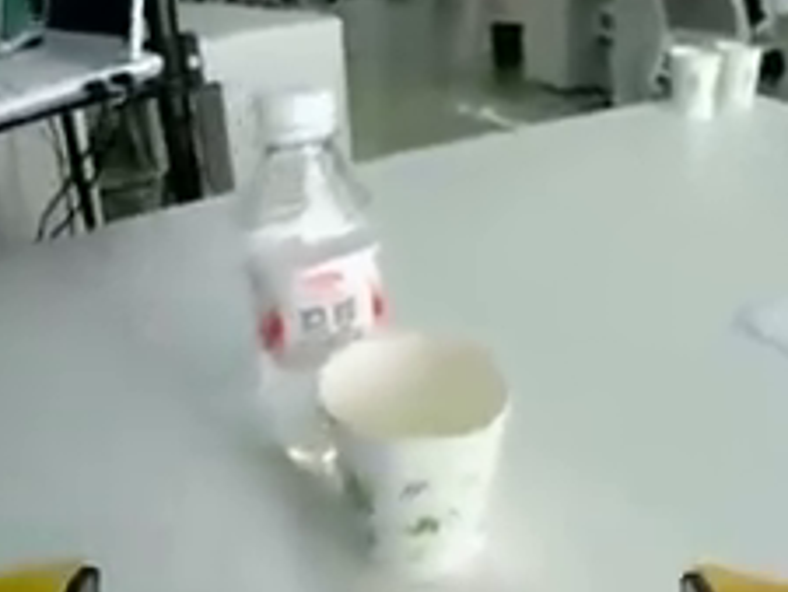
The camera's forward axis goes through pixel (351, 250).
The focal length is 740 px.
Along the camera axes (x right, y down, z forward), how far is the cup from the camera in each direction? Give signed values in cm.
[1.3, 6.4, 23.9]
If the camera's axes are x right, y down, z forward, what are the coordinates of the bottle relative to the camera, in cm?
[-2.6, 1.5, 30.1]
